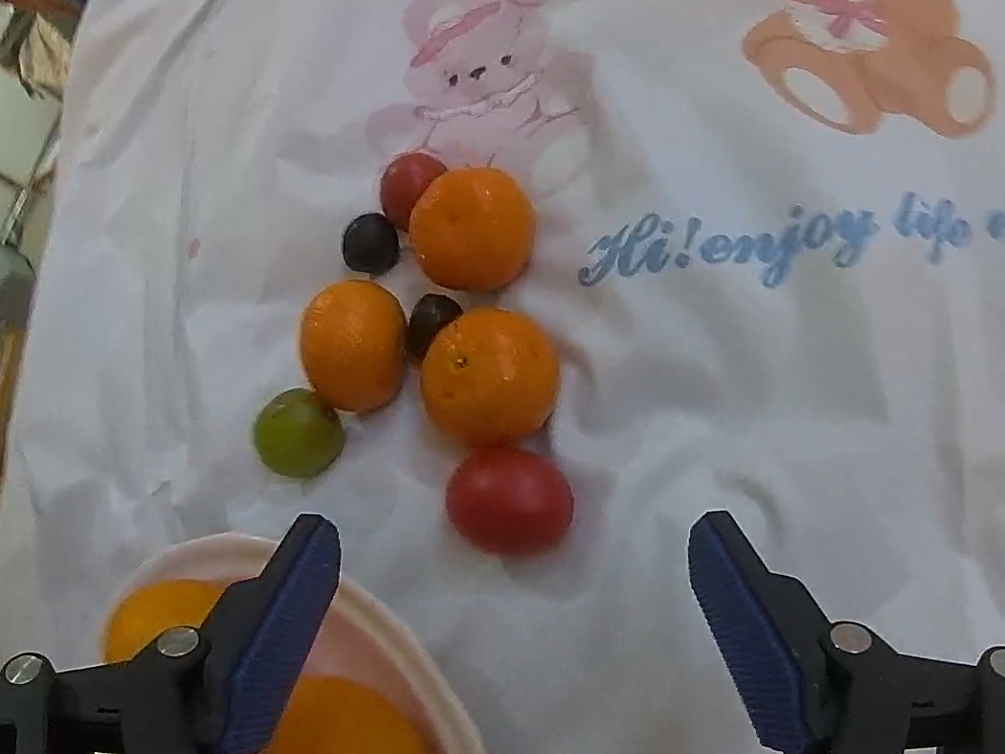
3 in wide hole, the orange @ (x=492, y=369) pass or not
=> Yes
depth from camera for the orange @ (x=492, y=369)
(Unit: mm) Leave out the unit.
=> 167
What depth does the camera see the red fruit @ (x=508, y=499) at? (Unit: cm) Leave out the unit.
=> 16.1
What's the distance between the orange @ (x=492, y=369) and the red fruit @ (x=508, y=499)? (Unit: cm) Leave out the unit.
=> 3.7
